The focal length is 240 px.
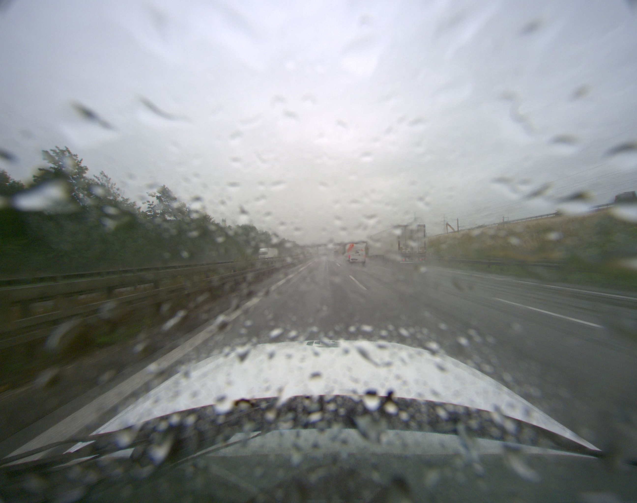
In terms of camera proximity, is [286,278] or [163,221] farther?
[163,221]

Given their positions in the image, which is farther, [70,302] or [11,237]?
[11,237]

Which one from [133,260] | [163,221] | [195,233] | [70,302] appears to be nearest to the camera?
[70,302]

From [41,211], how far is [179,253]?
2093cm

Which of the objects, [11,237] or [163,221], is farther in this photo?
[163,221]

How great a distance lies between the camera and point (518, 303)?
21.6 ft

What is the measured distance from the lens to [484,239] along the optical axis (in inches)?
1105

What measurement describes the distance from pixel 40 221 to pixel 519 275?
4401 cm

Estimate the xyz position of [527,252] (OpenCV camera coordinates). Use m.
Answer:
(15.89, 0.21, 18.50)

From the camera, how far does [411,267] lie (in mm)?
21744

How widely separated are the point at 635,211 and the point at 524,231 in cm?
738

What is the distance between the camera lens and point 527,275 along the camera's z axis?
14389 mm

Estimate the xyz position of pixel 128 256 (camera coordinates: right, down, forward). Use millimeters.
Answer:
(-27355, 939, 33601)

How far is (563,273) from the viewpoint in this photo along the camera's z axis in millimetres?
12188

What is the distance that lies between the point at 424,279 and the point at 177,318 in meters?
19.9

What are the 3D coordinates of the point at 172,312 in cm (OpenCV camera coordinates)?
(-384, 155, 606)

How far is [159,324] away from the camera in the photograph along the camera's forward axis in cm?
535

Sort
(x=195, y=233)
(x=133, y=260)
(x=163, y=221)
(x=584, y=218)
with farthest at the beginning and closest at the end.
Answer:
(x=195, y=233) > (x=163, y=221) > (x=133, y=260) > (x=584, y=218)

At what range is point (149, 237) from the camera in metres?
38.4

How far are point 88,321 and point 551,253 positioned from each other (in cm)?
2353

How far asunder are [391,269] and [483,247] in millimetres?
11977

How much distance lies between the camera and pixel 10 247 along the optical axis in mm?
22080

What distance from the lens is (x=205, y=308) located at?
7046 mm
